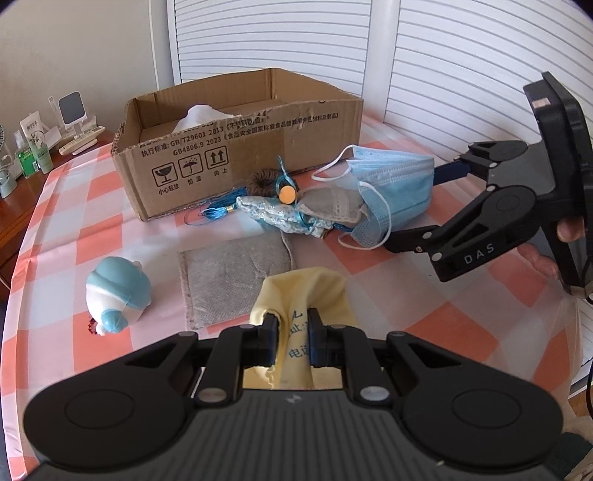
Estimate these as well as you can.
Determine whether the grey pouch @ (223, 276) or the face mask @ (394, 181) is closer to the camera.
Answer:
grey pouch
How long is the grey pouch @ (223, 276) please in m?
Answer:
0.080
I'd like the distance from the camera to the yellow cloth. (Unit: m)
Answer:
0.147
Find the distance between the cardboard box and the camera. (Unit: m)
Answer:
0.243
How far do you reckon the face mask @ (394, 181) is from the yellow cloth @ (287, 294) in m?
Answer:
0.136
